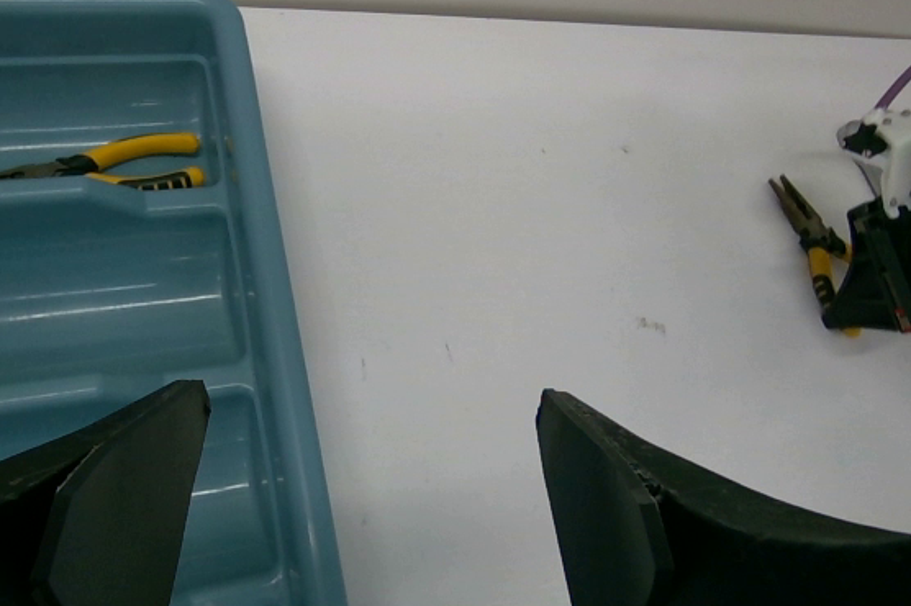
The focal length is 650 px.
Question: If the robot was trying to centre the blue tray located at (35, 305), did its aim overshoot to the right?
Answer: yes

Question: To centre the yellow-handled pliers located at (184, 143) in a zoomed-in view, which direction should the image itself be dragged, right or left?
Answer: right

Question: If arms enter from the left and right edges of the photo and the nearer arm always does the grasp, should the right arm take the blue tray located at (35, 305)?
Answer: no

